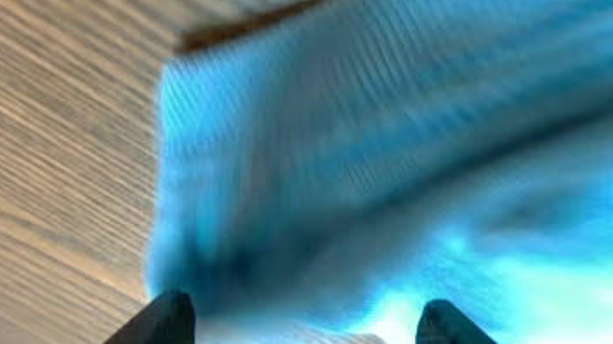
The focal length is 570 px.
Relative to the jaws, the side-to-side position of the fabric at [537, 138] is 1.4 in to the right.
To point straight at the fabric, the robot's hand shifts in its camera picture up.
